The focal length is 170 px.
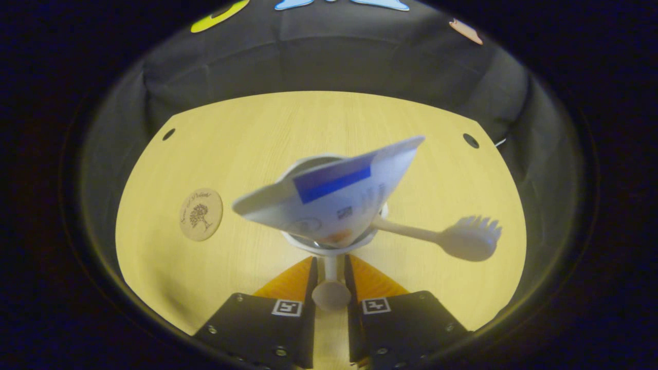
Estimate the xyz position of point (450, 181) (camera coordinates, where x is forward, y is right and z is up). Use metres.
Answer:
(0.211, 0.191, 0.016)

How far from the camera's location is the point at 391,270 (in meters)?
0.15

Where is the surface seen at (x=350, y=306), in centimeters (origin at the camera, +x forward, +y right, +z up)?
(7.2, 1.2, -7.7)

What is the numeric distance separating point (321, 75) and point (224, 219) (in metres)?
0.46

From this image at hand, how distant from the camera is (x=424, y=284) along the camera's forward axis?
138 millimetres

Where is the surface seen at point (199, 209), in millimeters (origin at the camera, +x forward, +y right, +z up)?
(175, -181, -32)

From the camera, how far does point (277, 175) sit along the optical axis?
0.21 meters

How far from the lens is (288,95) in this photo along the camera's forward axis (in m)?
0.34

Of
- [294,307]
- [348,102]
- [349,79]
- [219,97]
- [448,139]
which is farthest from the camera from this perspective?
[219,97]

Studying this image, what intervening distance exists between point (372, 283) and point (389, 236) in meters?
0.09

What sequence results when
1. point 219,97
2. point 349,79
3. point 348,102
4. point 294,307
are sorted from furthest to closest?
point 219,97
point 349,79
point 348,102
point 294,307

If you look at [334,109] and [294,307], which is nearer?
[294,307]

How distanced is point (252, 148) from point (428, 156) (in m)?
0.29

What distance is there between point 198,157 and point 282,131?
17.3 cm

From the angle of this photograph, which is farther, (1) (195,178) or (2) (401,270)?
(1) (195,178)

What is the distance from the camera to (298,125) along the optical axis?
0.889 ft

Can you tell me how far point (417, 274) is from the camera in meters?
0.15

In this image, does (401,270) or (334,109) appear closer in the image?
(401,270)

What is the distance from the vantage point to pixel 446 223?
177 millimetres

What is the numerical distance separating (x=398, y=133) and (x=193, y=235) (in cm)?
37.5

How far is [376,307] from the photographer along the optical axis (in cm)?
6.1

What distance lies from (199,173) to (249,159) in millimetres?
98

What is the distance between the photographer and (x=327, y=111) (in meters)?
0.30
